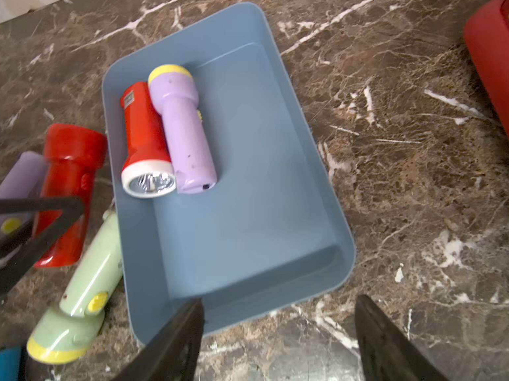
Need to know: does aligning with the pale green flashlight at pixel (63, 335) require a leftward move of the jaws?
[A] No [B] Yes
[B] Yes
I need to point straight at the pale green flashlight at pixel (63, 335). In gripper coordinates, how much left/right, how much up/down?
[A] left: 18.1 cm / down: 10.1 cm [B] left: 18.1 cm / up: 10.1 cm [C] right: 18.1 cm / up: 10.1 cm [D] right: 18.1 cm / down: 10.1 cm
[A] left: 18.1 cm / down: 10.1 cm
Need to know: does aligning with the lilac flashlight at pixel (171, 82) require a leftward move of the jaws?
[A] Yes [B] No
[A] Yes
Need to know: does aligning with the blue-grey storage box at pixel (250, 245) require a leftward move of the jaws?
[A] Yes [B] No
[A] Yes
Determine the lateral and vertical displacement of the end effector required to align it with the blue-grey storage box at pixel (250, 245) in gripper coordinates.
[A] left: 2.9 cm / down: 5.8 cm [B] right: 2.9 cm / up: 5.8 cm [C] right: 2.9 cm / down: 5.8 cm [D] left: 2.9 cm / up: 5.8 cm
[A] left: 2.9 cm / down: 5.8 cm
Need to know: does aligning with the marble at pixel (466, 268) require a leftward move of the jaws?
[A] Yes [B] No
[B] No
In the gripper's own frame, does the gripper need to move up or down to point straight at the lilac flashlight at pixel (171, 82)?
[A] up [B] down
[A] up
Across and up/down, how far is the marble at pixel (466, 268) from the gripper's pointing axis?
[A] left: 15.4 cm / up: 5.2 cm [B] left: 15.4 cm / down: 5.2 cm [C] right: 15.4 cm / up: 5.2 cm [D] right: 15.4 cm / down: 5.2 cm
[D] right: 15.4 cm / down: 5.2 cm
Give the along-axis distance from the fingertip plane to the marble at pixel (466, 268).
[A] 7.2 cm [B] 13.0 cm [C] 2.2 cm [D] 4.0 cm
[A] 7.2 cm
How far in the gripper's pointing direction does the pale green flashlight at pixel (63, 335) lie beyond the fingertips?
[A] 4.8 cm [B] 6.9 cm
[A] 4.8 cm
